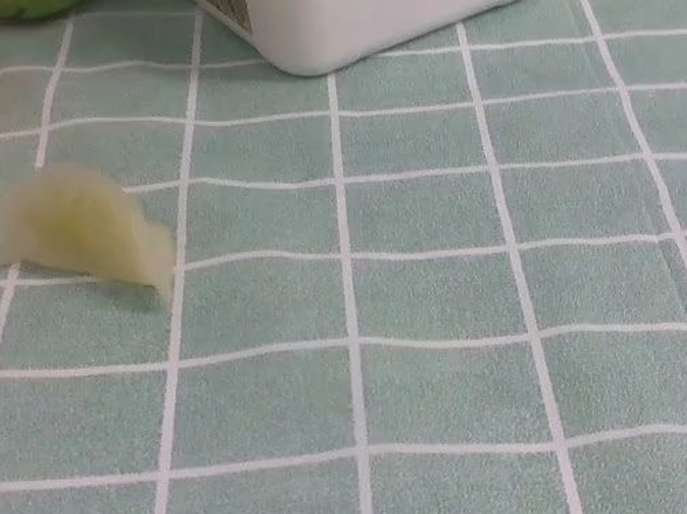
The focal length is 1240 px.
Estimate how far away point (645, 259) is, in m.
0.347
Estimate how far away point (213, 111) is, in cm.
41.5
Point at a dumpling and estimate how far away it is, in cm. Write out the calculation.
Pixel: (61, 222)
Edge pixels: (72, 272), (92, 168)
Span in pixels = sqrt((92 - 72)**2 + (272 - 168)**2) = 106 px
True span ~ 3.1 cm
Distance from the camera = focal length * true span / span in pixels = 1240 * 3.1 / 106 = 36.3 cm
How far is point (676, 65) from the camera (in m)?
0.422
